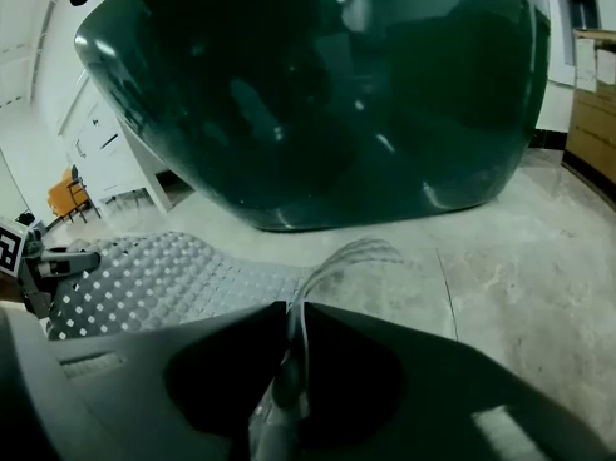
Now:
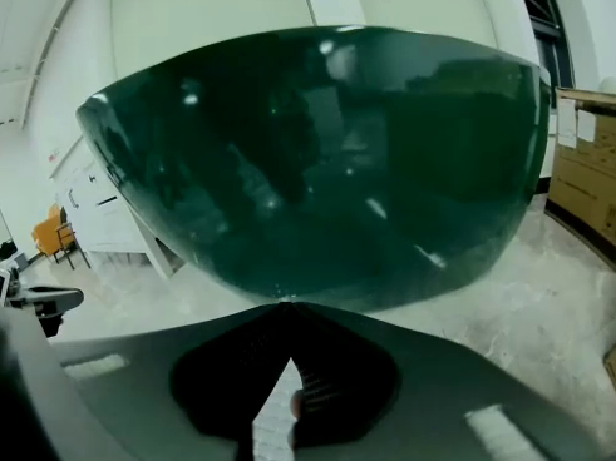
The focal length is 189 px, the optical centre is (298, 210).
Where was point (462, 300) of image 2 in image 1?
[462, 223]
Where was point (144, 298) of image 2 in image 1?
[143, 231]
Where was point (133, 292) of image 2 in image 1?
[135, 228]
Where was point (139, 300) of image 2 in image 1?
[139, 232]
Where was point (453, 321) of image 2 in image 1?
[450, 242]
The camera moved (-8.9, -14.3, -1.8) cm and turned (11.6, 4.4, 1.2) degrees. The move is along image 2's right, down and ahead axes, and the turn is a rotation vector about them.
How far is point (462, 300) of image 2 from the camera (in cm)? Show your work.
In image 1: (462, 223)
Lens distortion: too large to triangulate
Estimated depth ≈ 37.7 cm
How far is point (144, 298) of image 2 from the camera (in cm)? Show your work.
In image 1: (143, 231)
Lens distortion: too large to triangulate
Estimated depth ≈ 67.0 cm
